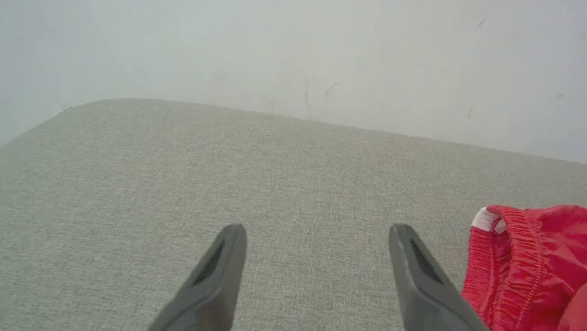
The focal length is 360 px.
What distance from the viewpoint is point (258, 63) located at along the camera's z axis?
0.602m

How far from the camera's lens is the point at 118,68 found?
0.655 meters

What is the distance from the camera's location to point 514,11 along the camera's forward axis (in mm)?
489

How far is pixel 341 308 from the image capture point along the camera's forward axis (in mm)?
203

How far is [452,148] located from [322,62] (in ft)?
0.848

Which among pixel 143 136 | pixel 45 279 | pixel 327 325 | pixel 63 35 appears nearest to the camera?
pixel 327 325

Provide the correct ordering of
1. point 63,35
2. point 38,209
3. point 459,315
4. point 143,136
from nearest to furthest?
1. point 459,315
2. point 38,209
3. point 143,136
4. point 63,35

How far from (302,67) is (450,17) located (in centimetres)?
22.9

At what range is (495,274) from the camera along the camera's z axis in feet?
0.684

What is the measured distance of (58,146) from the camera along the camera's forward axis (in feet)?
1.226

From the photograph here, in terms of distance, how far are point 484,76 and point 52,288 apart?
0.578 metres

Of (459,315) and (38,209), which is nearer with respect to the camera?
(459,315)

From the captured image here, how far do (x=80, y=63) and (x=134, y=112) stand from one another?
0.294 metres

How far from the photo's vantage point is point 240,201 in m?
0.287

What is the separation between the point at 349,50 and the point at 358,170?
0.947 ft

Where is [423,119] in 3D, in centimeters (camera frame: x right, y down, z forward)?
(21.5, -7.6, 58.8)

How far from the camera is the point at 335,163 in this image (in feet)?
1.146

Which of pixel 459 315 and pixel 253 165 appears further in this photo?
pixel 253 165

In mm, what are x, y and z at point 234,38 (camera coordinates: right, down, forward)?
(-89, -194, 590)

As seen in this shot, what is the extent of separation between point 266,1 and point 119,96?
12.52 inches

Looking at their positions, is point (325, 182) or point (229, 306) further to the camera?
point (325, 182)

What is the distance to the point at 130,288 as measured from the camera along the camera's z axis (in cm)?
21.6

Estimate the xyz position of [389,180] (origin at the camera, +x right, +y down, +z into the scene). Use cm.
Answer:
(8.8, 1.3, 32.4)
